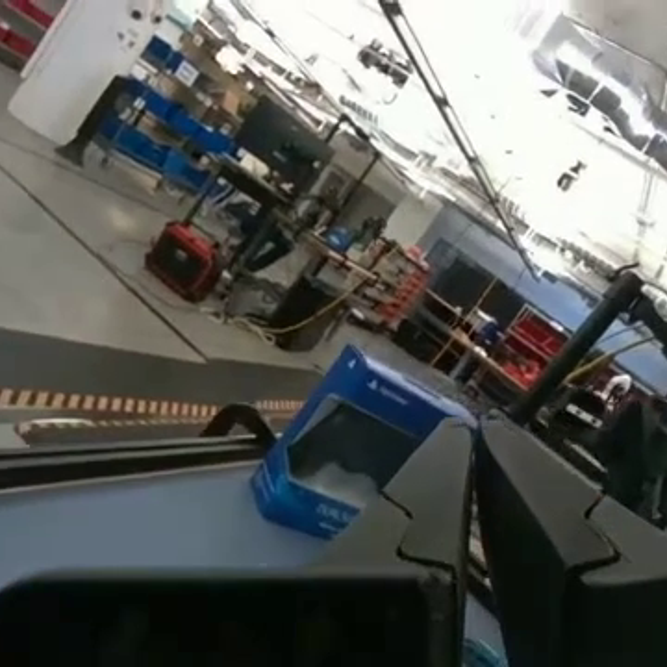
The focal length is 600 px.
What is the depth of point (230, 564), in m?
0.525
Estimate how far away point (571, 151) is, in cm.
498.6
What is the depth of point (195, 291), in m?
5.028
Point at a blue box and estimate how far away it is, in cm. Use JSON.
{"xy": [371, 414], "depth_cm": 64.4}
